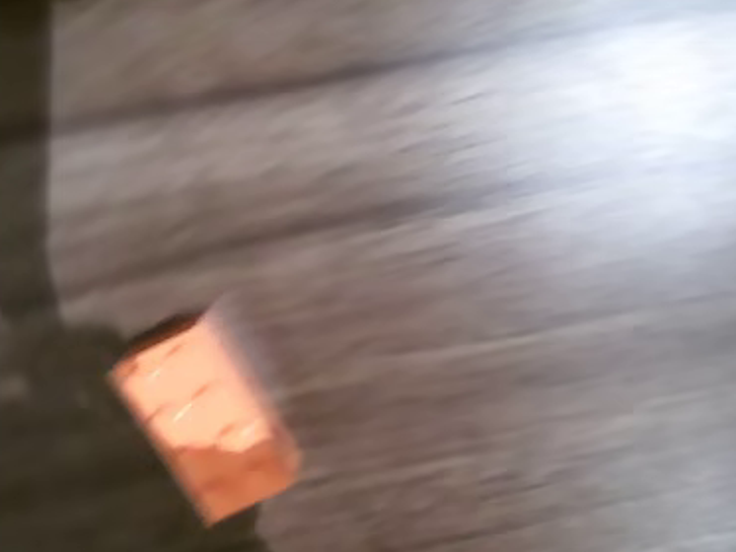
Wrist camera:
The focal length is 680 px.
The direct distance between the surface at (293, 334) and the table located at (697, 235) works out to 7.5 cm.
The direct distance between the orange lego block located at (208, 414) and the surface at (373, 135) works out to 5.6 cm.
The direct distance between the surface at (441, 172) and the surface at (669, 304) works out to 5.0 cm.
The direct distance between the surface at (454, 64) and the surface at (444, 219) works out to 2.6 cm.
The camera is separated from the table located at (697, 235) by 13.0 cm.
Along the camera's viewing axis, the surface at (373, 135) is 12.1 cm out.
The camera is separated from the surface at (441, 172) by 12.3 cm.
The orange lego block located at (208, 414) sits 11.7 cm from the camera.
